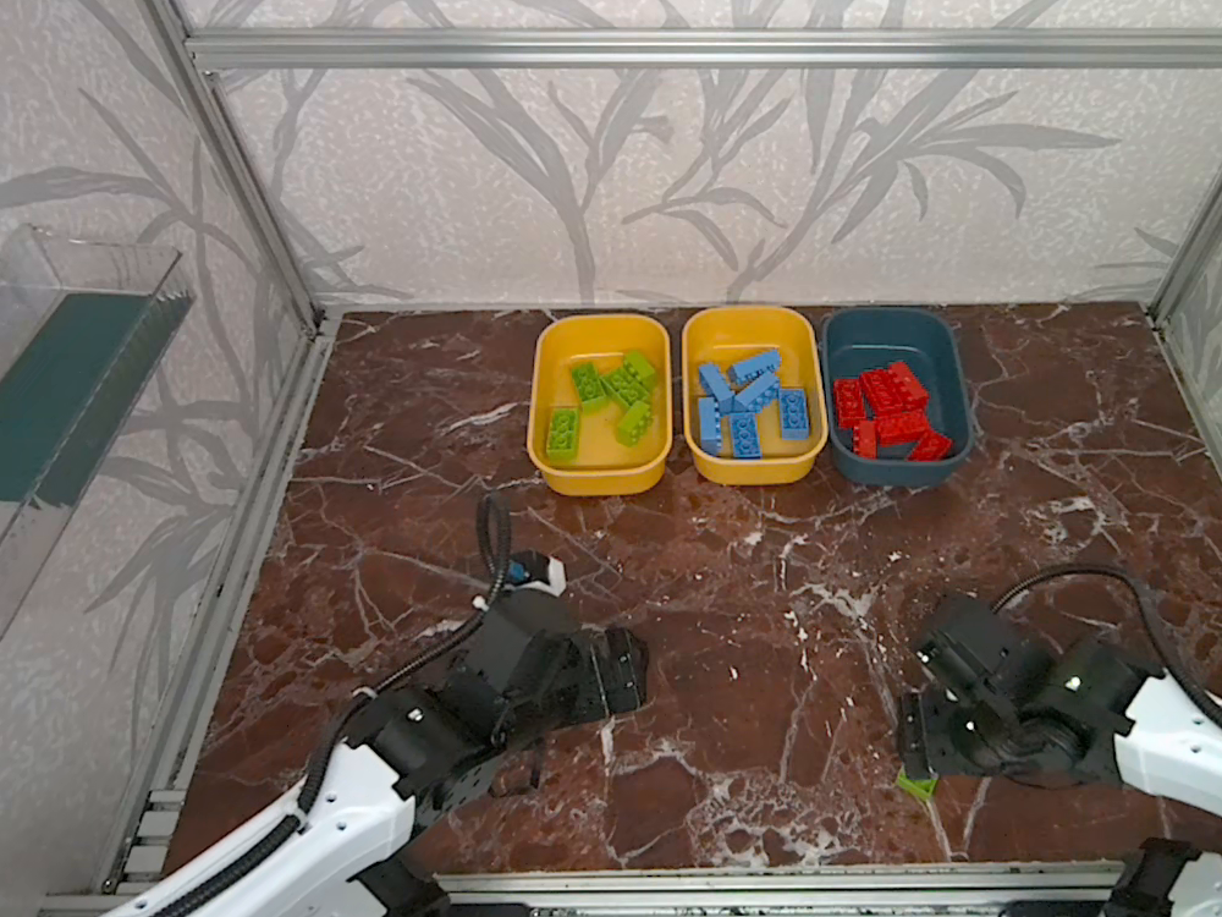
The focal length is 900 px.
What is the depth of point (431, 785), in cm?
55.4
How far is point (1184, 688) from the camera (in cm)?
54.9
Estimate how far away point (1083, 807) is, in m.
0.829
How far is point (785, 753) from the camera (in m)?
0.858
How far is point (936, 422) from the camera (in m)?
1.094
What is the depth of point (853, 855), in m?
0.803
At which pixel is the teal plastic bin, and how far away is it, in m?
(940, 366), 1.137 m
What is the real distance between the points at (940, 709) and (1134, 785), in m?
0.195
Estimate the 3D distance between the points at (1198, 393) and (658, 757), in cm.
85.8
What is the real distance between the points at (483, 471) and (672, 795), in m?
0.430
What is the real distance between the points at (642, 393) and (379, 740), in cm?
60.0
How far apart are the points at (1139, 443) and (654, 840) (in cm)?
72.9
